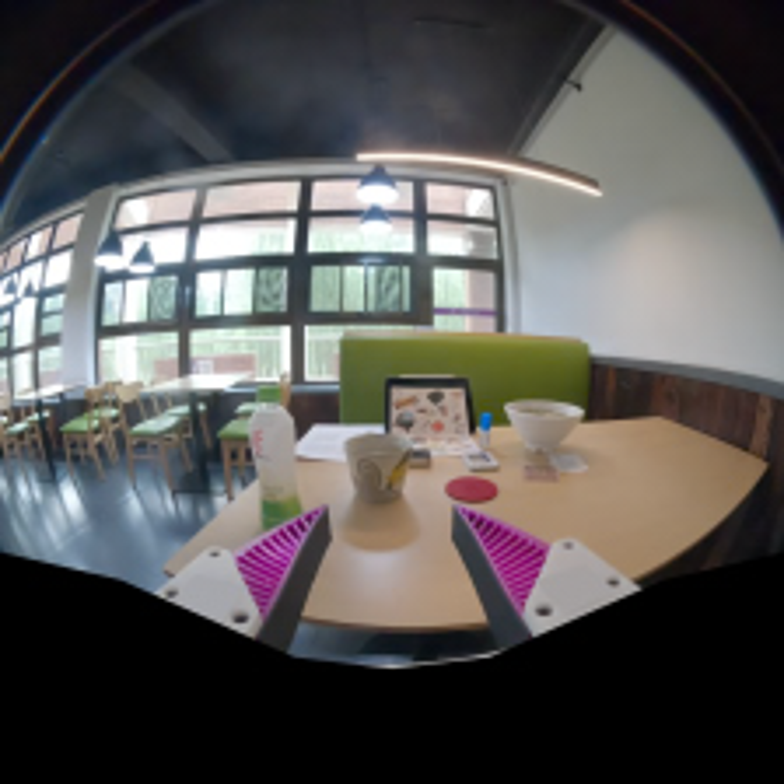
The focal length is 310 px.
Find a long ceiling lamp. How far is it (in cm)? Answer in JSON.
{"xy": [474, 162], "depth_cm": 103.1}
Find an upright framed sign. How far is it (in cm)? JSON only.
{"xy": [428, 407], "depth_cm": 86.6}
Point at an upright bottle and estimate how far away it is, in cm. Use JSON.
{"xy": [274, 467], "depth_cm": 34.4}
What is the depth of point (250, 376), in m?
2.96
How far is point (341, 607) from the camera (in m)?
0.23
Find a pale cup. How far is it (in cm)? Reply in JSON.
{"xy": [376, 470], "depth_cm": 43.7}
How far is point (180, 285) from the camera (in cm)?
266.8
